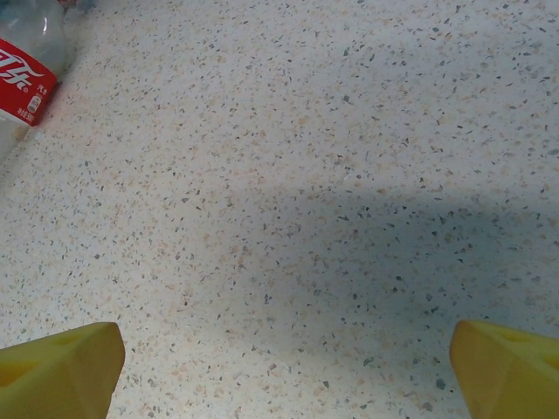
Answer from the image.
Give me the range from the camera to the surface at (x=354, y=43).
Approx. 7.7 inches
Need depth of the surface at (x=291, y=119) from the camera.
Approx. 7.7 inches
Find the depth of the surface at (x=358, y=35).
Approx. 7.8 inches
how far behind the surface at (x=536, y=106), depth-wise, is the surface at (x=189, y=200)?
Approx. 2.1 inches
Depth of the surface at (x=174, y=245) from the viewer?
Approx. 7.9 inches
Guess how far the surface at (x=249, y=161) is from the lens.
Approx. 7.8 inches
